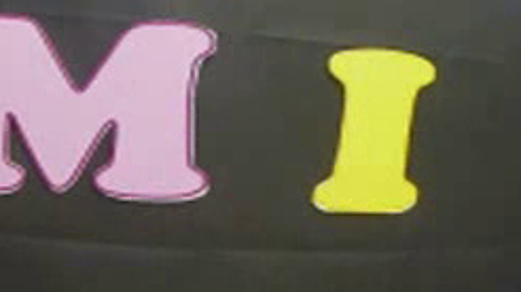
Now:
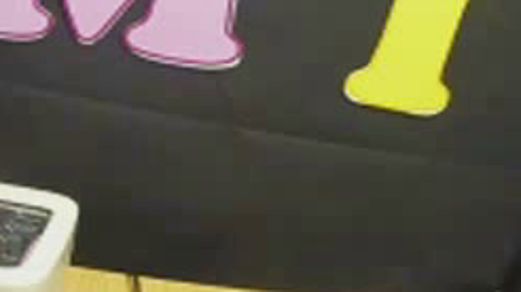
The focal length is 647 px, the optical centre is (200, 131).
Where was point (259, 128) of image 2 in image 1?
[238, 247]
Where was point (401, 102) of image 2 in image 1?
[371, 204]
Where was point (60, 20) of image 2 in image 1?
[31, 171]
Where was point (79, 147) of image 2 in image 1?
[70, 286]
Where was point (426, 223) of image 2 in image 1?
out of view
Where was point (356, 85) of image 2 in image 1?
[324, 195]
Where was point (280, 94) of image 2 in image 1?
[252, 214]
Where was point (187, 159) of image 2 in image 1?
[174, 286]
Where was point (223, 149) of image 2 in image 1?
[206, 272]
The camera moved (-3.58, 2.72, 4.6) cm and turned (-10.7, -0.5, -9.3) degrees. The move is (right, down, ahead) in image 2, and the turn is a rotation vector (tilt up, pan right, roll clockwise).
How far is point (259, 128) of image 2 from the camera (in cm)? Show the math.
In image 1: (238, 247)
Lens distortion: too large to triangulate
Depth: about 82.2 cm
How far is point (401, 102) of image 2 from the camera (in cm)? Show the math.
In image 1: (371, 204)
Lens distortion: too large to triangulate
Depth: about 83.0 cm
